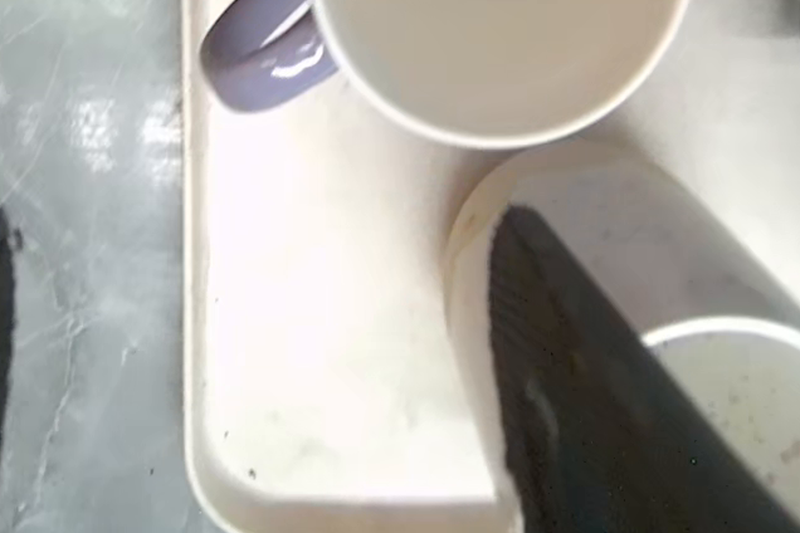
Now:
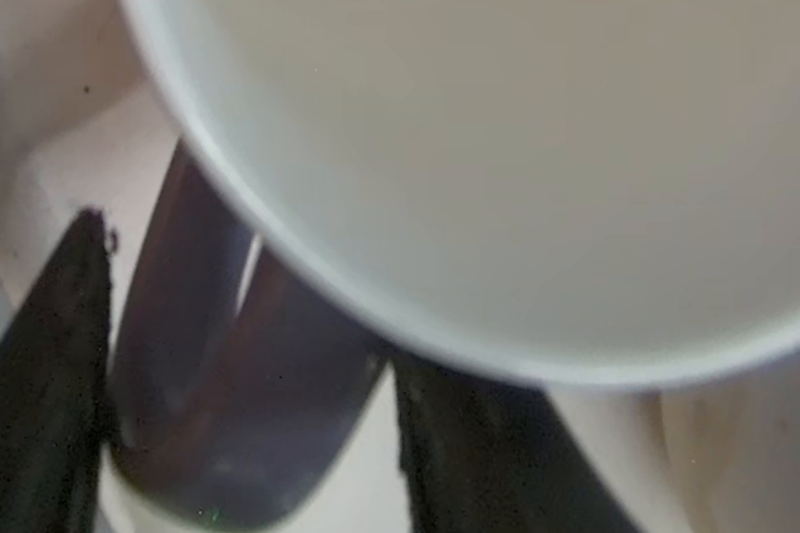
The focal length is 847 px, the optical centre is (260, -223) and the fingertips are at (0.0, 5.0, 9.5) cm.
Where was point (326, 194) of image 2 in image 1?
[346, 24]
